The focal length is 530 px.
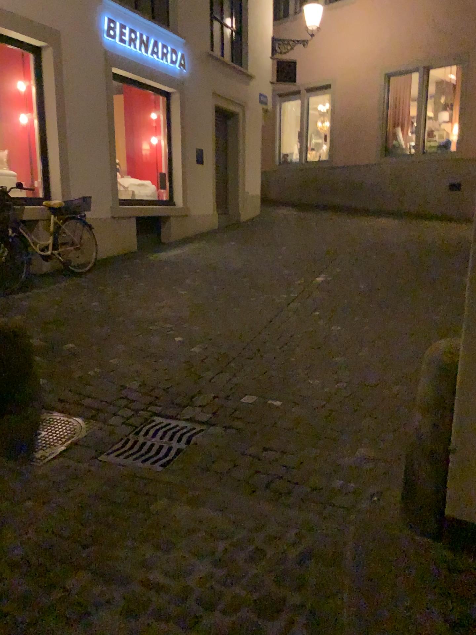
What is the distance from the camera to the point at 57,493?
7.65ft

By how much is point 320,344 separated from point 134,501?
2.13 metres

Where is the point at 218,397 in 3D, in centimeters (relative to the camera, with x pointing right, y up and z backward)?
(-12, -54, -327)

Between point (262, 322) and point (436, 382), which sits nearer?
point (436, 382)

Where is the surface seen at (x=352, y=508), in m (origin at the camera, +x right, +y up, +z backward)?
(0.45, -0.78, -2.08)

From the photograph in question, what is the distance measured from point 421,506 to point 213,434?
47.2 inches

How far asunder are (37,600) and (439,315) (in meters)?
3.70

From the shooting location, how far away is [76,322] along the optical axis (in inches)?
181

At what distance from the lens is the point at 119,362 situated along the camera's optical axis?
3.81 metres

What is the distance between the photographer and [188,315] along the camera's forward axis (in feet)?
15.9

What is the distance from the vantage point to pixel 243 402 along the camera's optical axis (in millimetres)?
3184

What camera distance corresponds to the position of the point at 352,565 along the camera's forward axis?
1.76m

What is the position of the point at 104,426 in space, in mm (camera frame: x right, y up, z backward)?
(-750, -655, -2971)

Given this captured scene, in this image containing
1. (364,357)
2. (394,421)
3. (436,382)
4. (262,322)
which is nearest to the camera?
(436,382)

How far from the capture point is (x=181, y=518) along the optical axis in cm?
211

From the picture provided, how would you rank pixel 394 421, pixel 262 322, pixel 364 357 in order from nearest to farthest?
pixel 394 421 < pixel 364 357 < pixel 262 322

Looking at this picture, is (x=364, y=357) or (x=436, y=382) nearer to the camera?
(x=436, y=382)

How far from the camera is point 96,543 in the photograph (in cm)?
199

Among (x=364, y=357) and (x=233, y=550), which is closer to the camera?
(x=233, y=550)

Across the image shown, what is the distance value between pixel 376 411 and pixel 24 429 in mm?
1967

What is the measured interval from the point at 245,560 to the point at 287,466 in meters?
0.65

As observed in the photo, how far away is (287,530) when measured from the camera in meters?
1.99

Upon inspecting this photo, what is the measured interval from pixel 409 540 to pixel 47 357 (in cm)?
289
